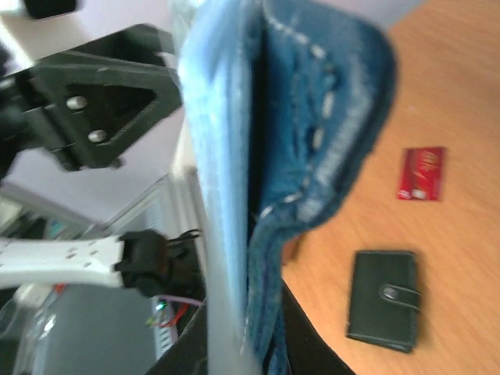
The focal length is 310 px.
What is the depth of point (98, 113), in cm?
17.9
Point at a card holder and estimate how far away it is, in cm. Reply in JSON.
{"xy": [384, 308], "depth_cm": 34.7}
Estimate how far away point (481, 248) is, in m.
0.339
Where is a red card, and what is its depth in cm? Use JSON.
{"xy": [423, 164], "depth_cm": 42.3}
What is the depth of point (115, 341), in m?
0.586
